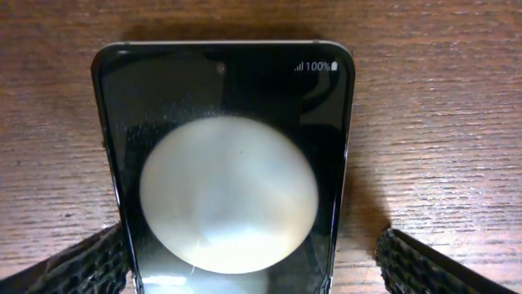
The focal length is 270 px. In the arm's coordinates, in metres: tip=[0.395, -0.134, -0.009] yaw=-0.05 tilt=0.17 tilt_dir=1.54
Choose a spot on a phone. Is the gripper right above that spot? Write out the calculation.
Phone: pixel (224, 163)
Going straight down, the gripper lands at: (259, 241)
Error right in the image: about -0.010 m
Error up in the image: about 0.033 m
Image right, in the arm's axes = (cos(yaw), sin(yaw)) = (cos(-0.05), sin(-0.05)) = (0.999, -0.050)
Image up, in the arm's axes = (-sin(yaw), cos(yaw)) = (0.050, 0.999)
Move = error right * image right + error up * image up = -0.010 * (0.999, -0.050) + 0.033 * (0.050, 0.999) = (-0.008, 0.033) m
Target = tip + move = (0.395, -0.134) + (-0.008, 0.033) = (0.387, -0.101) m
Distance to move = sqrt((-0.008)^2 + 0.033^2) = 0.034 m
Lined up (within 0.02 m)? 0.034 >= 0.02, so no
